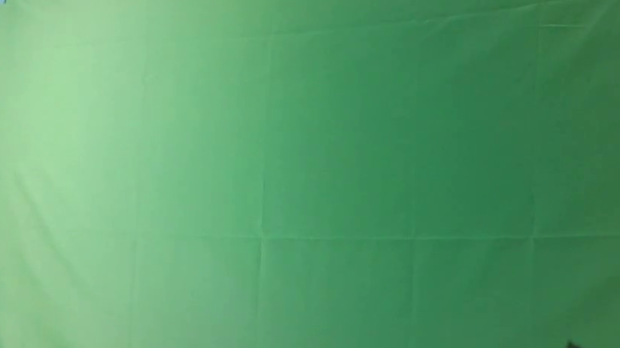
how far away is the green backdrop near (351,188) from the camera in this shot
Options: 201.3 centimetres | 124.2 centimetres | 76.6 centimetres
76.6 centimetres
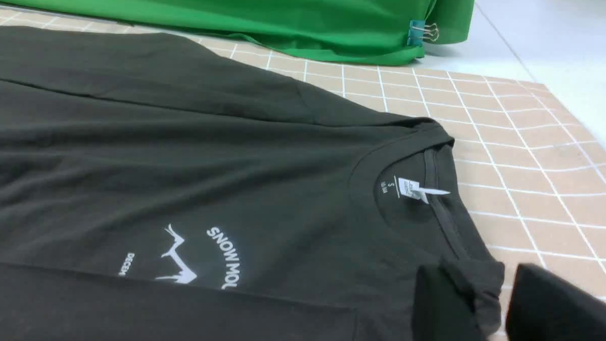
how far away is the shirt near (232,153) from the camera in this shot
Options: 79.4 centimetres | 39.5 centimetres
39.5 centimetres
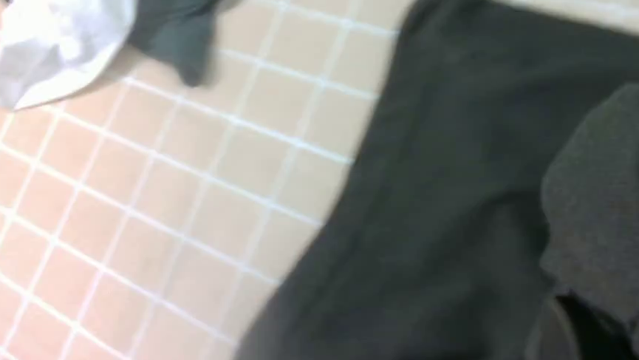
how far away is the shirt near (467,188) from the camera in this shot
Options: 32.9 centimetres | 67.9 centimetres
32.9 centimetres
